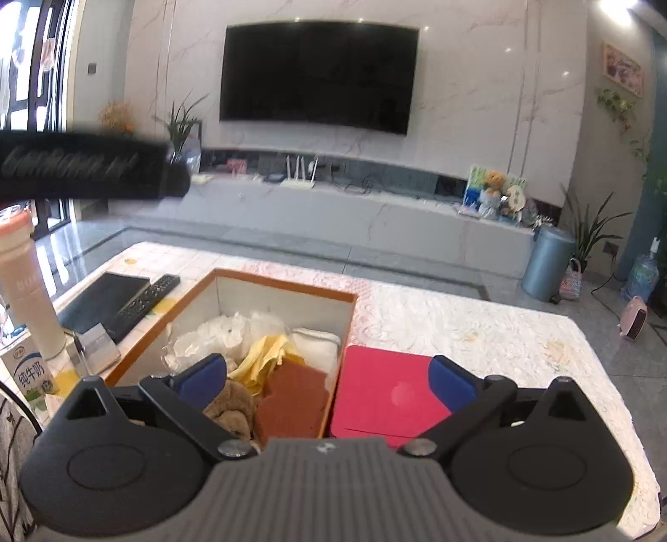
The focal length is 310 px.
| Euclidean the spot at column 358, row 104–the orange-rimmed storage box @ column 284, row 298 | 1.6 meters |
| camera depth of the rust-brown cloth @ column 293, row 398 | 0.3 meters |
| depth order the spot at column 554, row 211 vs the remote @ column 148, row 295 - farther | the spot at column 554, row 211 |
| the orange-rimmed storage box @ column 284, row 298 z-depth | 0.4 meters |
